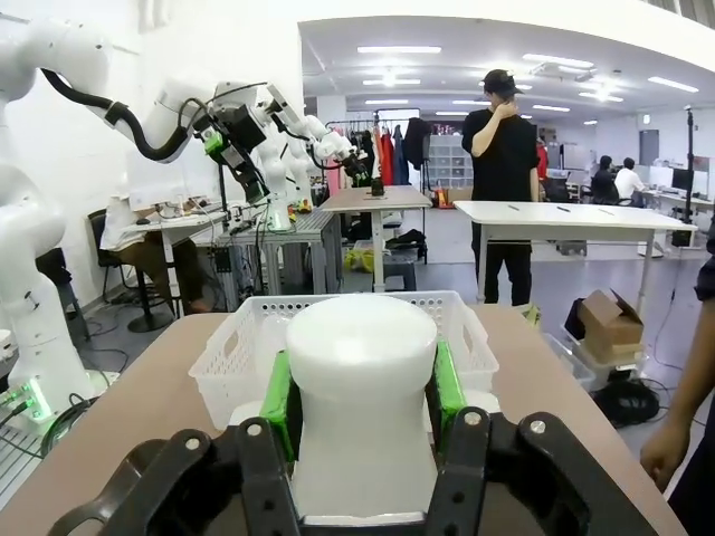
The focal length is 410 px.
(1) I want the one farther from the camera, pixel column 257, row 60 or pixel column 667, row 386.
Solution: Pixel column 257, row 60
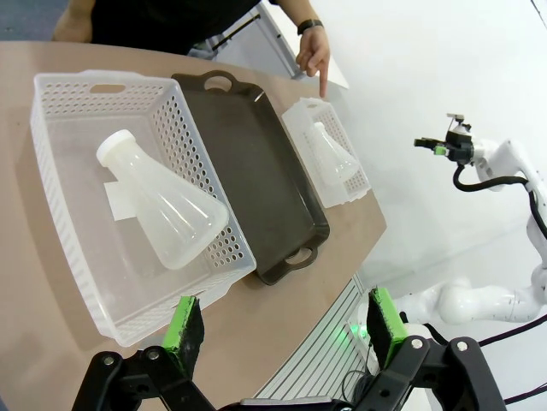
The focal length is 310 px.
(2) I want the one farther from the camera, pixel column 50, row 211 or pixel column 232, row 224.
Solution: Pixel column 232, row 224
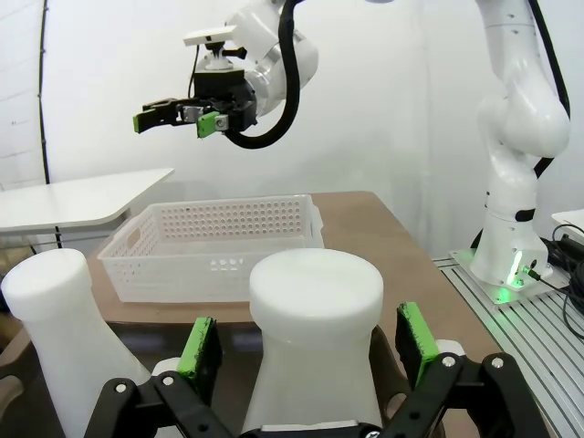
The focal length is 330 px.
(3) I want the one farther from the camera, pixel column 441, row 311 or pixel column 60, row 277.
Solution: Pixel column 441, row 311
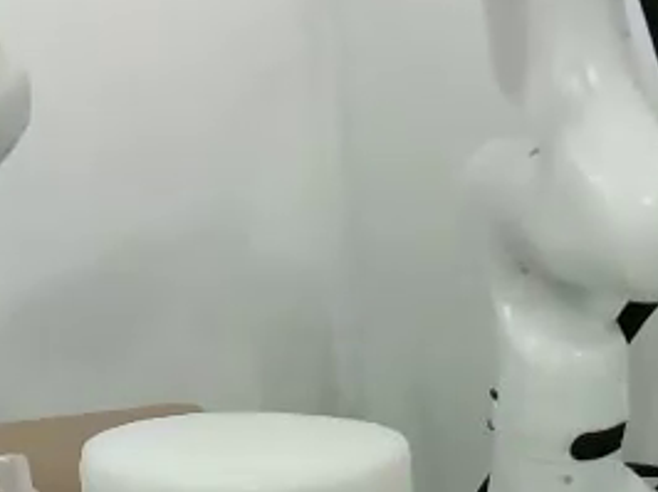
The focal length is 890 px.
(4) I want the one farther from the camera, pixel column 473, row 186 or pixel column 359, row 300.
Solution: Pixel column 359, row 300
